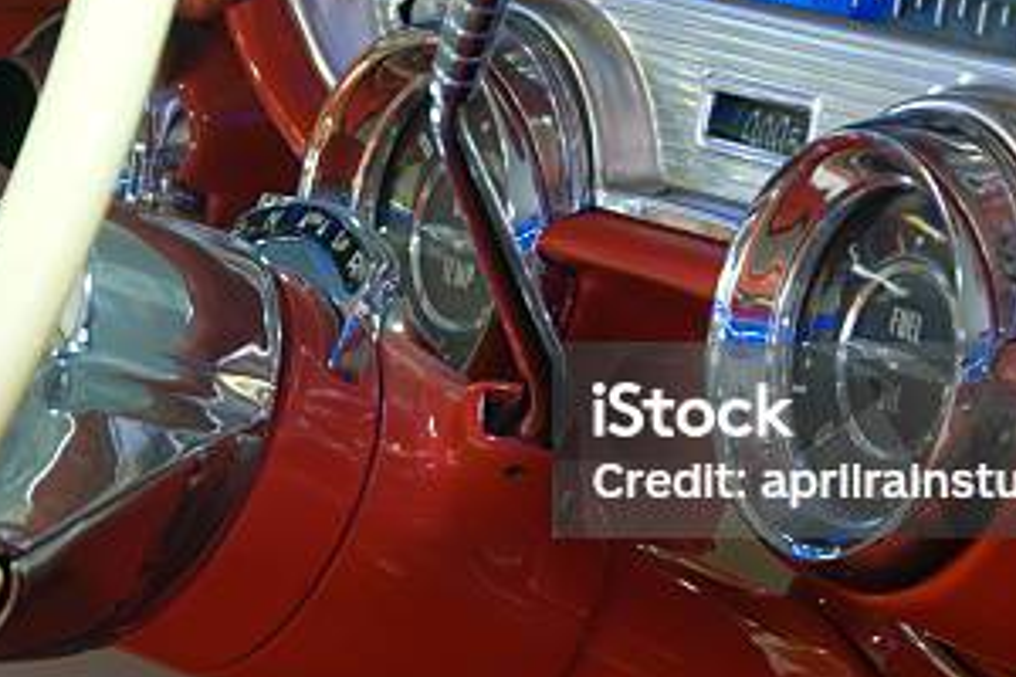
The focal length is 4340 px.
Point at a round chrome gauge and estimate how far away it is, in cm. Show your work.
Location: (878, 336)
Endpoints: (838, 573), (922, 110)
Span in the image = √((922 - 838)² + (573 - 110)²) = 471 px
Physical span ≈ 11.5 cm
Depth = focal length · physical span / span in the image = 4340 · 11.5 / 471 = 106.0 cm
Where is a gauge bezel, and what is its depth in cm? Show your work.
Location: (977, 309)
Endpoints: (848, 580), (919, 106)
Span in the image = √((919 - 848)² + (580 - 106)²) = 479 px
Physical span ≈ 11.5 cm
Depth = focal length · physical span / span in the image = 4340 · 11.5 / 479 = 104.2 cm
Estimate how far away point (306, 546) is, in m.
1.051
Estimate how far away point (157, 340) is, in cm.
99.7
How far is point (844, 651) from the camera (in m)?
1.126
